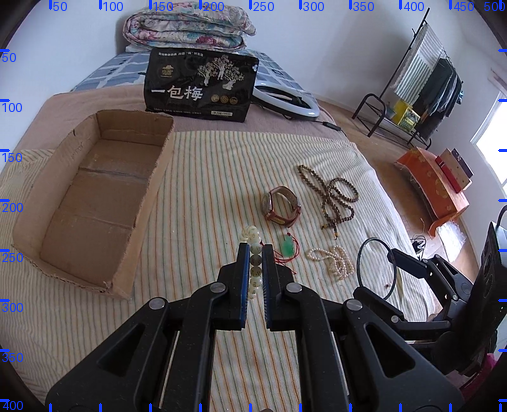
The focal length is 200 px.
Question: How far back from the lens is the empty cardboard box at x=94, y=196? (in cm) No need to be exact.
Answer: 21

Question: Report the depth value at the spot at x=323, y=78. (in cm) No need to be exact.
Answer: 158

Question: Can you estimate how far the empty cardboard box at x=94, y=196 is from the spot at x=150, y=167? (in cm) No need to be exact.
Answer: 10

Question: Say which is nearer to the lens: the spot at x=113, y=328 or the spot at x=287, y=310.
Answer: spot at x=287, y=310

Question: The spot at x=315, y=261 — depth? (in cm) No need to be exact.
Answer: 26

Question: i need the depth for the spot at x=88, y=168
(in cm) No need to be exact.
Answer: 22

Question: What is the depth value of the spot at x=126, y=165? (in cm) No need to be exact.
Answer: 25

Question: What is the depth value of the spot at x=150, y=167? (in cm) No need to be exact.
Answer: 26

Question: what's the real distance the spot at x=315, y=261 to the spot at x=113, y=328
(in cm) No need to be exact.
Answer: 28

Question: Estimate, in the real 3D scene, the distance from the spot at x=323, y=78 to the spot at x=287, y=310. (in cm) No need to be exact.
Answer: 208

